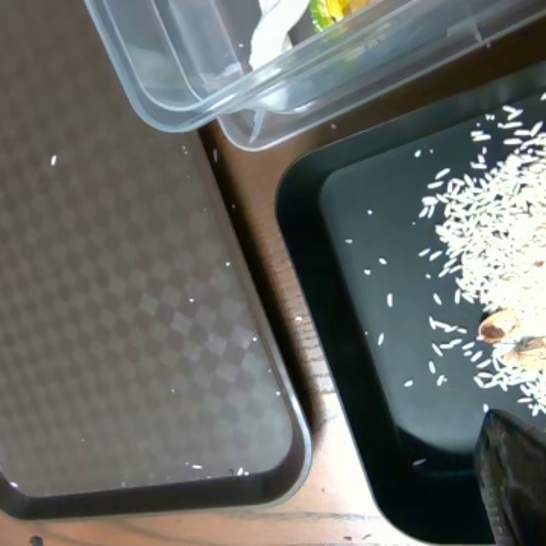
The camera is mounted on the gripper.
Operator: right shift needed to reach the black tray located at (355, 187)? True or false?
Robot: True
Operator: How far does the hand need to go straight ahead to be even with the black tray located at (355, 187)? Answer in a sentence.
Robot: The gripper's remaining advance to be level with the black tray located at (355, 187) is 0.160 m.
